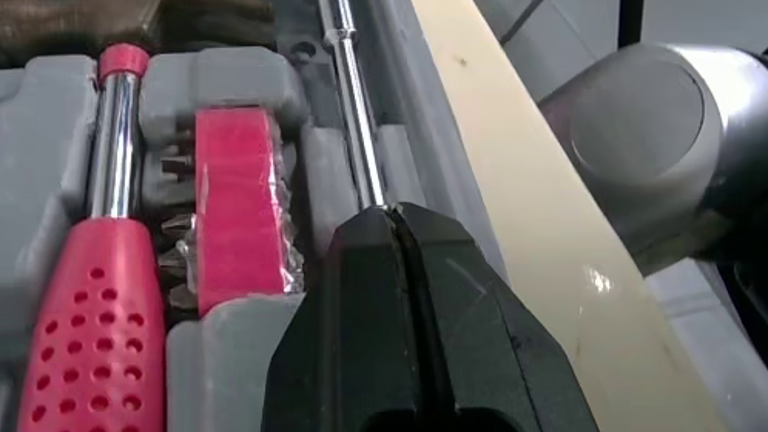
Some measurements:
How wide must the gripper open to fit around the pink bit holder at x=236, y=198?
1.6 centimetres
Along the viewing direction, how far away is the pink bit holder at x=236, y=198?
11.6 centimetres
